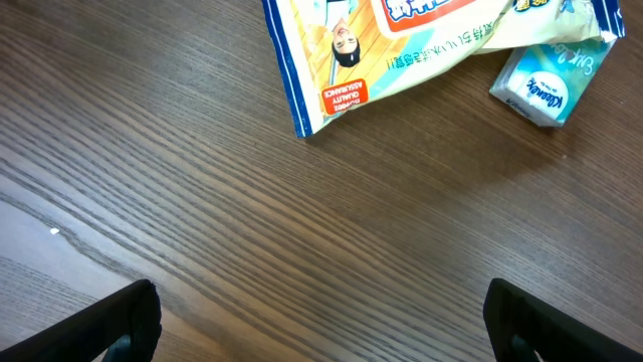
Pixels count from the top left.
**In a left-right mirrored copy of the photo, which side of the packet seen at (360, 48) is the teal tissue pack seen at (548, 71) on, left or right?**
left

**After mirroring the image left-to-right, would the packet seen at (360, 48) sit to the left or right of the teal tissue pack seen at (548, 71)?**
right

